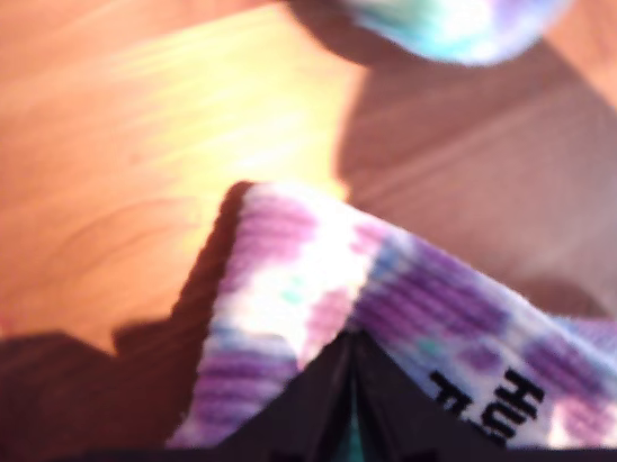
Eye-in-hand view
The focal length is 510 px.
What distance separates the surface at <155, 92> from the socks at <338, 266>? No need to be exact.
About 2 inches

